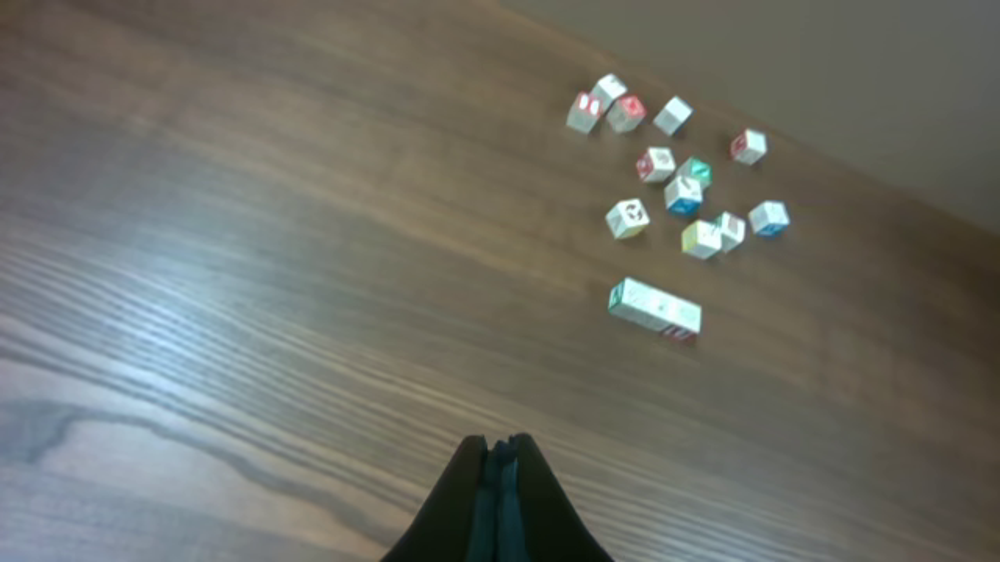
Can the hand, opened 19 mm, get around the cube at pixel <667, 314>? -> nope
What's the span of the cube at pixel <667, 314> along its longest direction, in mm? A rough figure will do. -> approximately 95 mm
